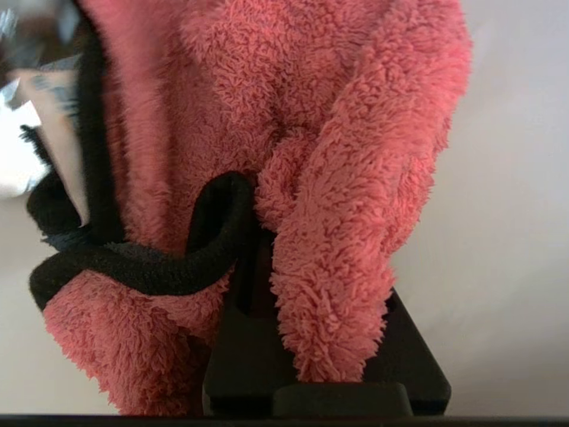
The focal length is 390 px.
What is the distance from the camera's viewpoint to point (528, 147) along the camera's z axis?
104mm

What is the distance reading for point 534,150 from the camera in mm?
104

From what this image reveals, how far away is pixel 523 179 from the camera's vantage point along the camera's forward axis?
4.14 inches

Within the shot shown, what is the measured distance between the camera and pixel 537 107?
0.338 feet
